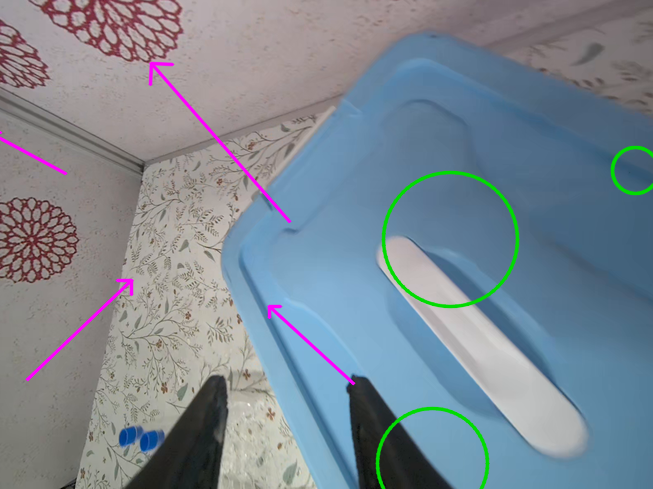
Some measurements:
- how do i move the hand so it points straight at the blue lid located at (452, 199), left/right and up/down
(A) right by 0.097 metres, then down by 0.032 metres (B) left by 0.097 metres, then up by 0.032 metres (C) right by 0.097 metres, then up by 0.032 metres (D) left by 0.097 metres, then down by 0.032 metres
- C
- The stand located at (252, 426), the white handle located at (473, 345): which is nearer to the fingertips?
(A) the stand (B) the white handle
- B
